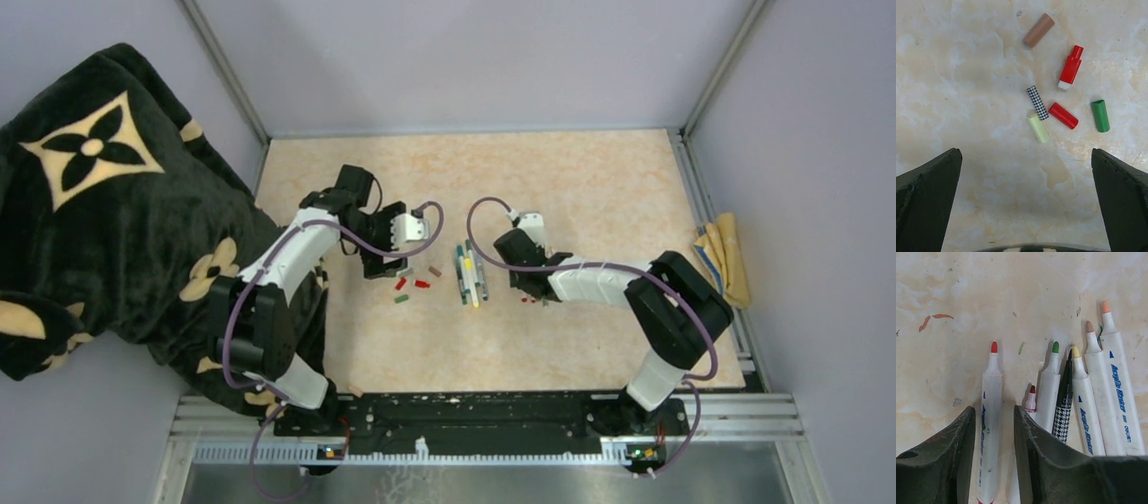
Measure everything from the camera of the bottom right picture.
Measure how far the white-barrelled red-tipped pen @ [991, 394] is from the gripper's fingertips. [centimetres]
1.3 centimeters

